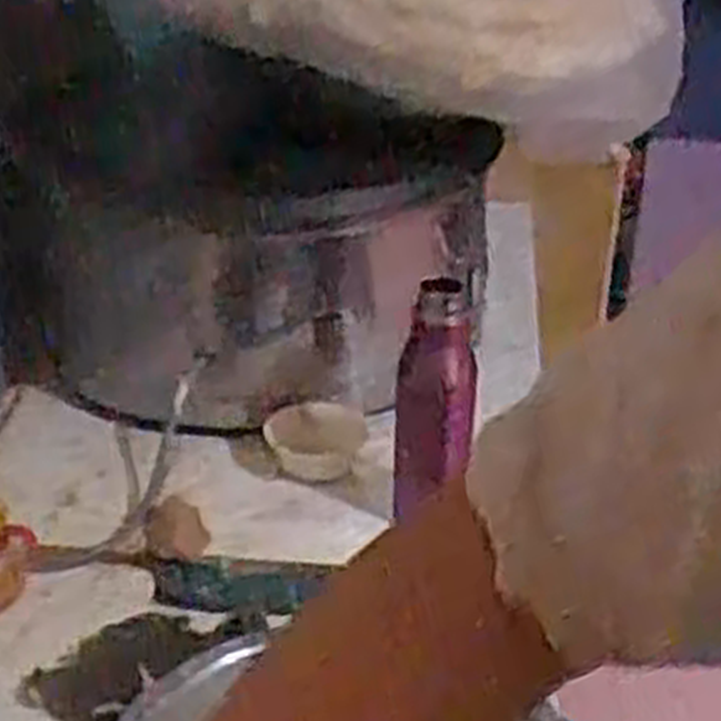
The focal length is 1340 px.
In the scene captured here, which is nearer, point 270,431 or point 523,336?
point 270,431

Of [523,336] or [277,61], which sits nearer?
[277,61]

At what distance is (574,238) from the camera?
1.524 metres

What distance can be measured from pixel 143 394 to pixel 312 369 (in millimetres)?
187

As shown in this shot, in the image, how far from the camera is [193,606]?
4.078ft

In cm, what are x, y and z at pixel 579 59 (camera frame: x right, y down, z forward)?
(21.6, -29.8, 134.1)

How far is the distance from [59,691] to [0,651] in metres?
0.082

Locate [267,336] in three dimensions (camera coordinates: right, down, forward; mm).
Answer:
(-100, -26, 1442)

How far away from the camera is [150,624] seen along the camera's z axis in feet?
4.006

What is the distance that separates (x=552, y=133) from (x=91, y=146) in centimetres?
47.2

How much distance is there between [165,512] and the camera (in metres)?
1.359

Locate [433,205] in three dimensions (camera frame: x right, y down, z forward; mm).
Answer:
(74, -157, 1370)

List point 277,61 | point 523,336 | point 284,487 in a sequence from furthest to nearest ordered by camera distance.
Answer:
1. point 523,336
2. point 284,487
3. point 277,61

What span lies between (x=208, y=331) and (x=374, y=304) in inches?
7.21

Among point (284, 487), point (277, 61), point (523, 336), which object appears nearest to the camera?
point (277, 61)

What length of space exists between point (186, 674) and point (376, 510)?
0.365 meters

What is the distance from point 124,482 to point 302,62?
18.94 inches

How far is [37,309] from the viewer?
1359 millimetres

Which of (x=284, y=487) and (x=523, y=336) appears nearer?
(x=284, y=487)

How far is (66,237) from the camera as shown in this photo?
4.339ft

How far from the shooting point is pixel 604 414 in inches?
15.40

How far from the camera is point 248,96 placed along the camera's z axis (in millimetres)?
1246

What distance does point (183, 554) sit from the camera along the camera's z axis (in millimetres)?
1307
